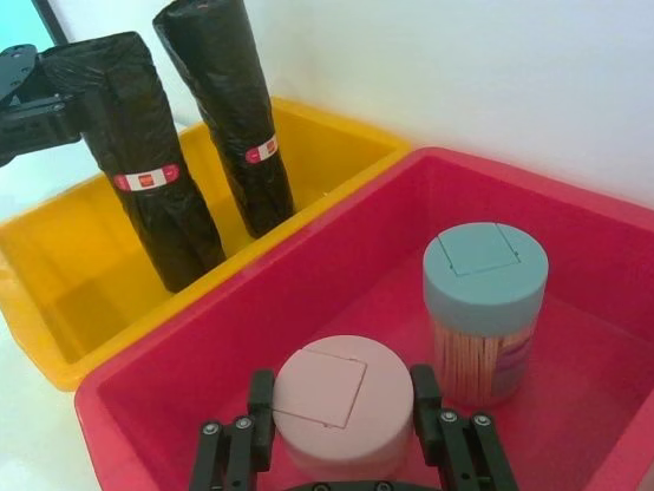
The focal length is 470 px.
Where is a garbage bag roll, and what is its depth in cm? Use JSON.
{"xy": [138, 142], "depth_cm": 24.1}
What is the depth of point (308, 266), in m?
0.248
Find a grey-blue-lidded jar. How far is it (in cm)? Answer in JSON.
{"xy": [483, 296], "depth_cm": 17.4}
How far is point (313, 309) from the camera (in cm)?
26.4
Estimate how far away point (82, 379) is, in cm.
19.6
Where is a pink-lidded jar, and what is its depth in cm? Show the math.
Position in the image: (334, 439)
Endpoints: (273, 407), (413, 407)
Size in pixels = 413 − 273 = 140 px
Actual size ≈ 4.8 cm
Distance from the camera = focal length × actual size ÷ size in pixels = 470 × 4.8 ÷ 140 = 16.1 cm
